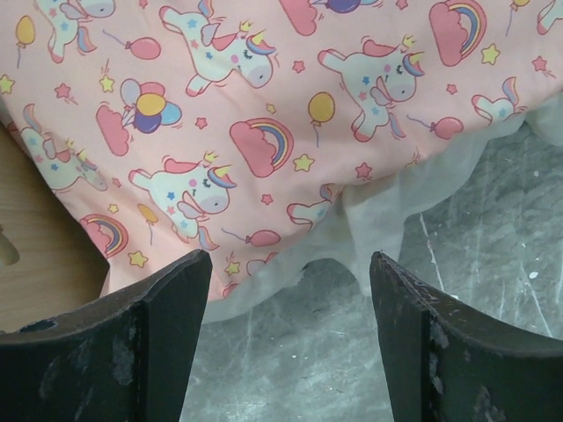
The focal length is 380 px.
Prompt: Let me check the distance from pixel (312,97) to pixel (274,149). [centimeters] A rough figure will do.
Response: about 3 cm

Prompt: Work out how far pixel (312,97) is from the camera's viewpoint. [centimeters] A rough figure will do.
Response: about 19 cm

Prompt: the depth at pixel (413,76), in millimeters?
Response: about 187 mm

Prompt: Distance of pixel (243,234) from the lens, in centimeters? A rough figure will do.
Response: about 20 cm

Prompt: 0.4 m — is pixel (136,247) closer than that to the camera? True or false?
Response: true

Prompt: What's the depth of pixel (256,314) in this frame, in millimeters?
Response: about 359 mm

